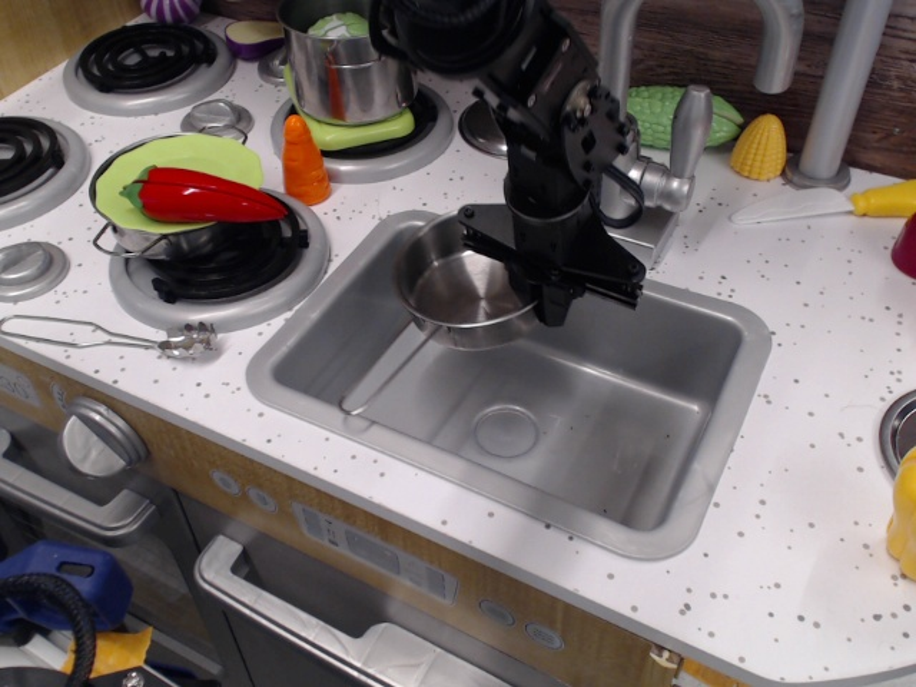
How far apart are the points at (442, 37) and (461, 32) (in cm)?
0.6
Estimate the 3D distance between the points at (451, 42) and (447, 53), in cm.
1.9
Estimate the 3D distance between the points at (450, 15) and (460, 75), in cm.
3.2
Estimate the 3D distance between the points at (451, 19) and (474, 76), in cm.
3.1
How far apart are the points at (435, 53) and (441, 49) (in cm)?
1.0
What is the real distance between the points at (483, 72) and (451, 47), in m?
0.019
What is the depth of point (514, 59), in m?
0.270
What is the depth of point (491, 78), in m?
0.273
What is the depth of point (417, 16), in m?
0.248
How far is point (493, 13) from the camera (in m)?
0.259
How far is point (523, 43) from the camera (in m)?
0.268
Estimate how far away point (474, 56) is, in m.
0.259
